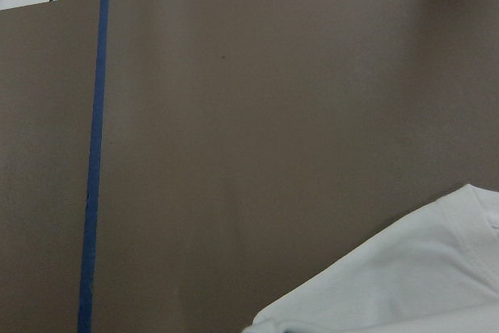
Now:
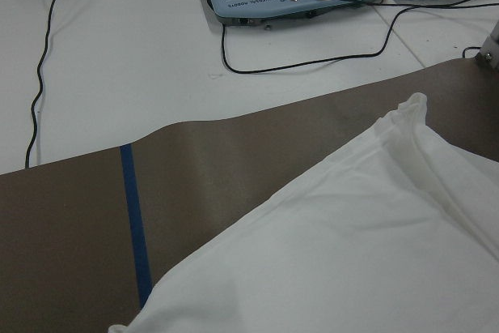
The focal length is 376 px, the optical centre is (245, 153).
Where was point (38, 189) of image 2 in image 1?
[35, 20]
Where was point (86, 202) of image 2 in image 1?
[69, 32]
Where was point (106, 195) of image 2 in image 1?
[84, 28]
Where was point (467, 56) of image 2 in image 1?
out of view
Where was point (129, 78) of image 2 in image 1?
out of view
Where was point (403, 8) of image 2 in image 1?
out of view
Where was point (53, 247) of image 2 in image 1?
[41, 60]
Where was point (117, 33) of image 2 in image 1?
out of view
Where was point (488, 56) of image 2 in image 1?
out of view
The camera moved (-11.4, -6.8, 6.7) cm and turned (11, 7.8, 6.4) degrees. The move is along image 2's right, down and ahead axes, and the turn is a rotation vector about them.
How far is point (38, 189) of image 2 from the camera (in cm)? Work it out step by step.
Same point in image 1: (35, 20)
Lens distortion: small
Corrected for the turn = (35, 20) rotated by (-11, -7.8, -6.4) degrees = (-37, 116)
Shift in x = -37 - 38 = -75 px
Pixels from centre = -37 - 245 = -282 px
Depth = (focal length · move right - pixels from centre · move ahead) / shift = (376 · (-11.4) - (-282) · 6.7) / (-75) = (-4286.4 - (-1889.4)) / (-75) = -2397 / (-75) = 32.0 cm
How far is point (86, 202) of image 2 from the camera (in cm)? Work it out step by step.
Same point in image 1: (69, 32)
Lens distortion: small
Corrected for the turn = (69, 32) rotated by (-11, -7.8, -6.4) degrees = (1, 125)
Shift in x = 1 - 86 = -85 px
Pixels from centre = 1 - 245 = -244 px
Depth = (focal length · move right - pixels from centre · move ahead) / shift = (376 · (-11.4) - (-244) · 6.7) / (-85) = (-4286.4 - (-1634.8)) / (-85) = -2651.6 / (-85) = 31.2 cm
